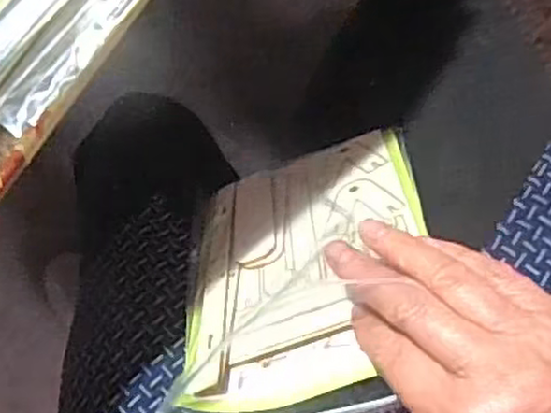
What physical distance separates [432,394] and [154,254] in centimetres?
23.0

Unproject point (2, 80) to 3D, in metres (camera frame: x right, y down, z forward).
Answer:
(-0.096, -0.044, 0.234)

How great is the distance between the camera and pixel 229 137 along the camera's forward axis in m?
1.013

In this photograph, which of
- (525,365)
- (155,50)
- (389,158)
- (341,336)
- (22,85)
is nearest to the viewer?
(22,85)

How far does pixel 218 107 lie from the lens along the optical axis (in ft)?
3.263

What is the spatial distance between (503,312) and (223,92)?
75.8 cm

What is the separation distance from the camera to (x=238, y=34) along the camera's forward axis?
3.291 ft

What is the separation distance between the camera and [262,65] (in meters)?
1.033

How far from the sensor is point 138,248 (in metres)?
0.462

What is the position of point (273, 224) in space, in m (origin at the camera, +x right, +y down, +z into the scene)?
(-0.002, 0.011, 0.441)

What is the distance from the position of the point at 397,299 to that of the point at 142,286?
0.654ft

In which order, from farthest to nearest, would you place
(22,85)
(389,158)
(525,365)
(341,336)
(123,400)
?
(389,158), (123,400), (341,336), (525,365), (22,85)

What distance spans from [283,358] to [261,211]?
128 mm

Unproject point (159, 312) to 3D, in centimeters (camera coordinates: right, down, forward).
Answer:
(-7.3, 6.7, 43.2)

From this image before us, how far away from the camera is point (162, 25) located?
3.078 ft

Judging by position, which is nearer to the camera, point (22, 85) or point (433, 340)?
point (22, 85)

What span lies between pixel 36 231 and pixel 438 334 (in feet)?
2.615

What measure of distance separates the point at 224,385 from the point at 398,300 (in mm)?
104

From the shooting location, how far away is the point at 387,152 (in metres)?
0.460

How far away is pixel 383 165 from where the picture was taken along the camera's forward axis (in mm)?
448

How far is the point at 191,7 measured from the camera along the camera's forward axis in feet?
3.144

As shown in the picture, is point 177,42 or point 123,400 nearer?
point 123,400
